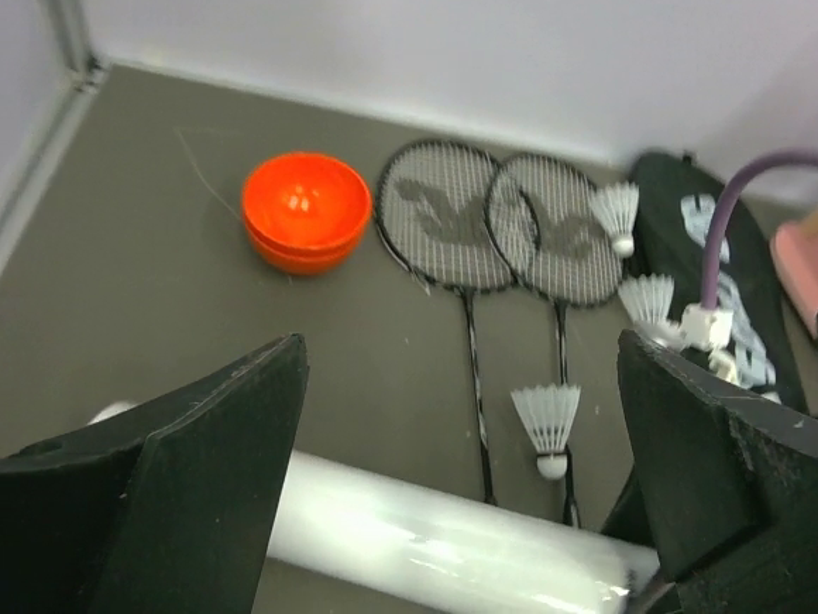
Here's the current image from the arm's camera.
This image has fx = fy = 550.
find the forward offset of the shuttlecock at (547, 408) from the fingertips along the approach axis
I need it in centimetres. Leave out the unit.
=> 14.5
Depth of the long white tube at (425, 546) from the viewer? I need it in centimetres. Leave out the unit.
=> 31.4
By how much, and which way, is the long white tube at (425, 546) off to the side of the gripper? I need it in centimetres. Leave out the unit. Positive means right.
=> -1.9
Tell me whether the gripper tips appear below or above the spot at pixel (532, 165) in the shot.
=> below
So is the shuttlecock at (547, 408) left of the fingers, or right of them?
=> right
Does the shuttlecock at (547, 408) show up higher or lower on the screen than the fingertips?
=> lower
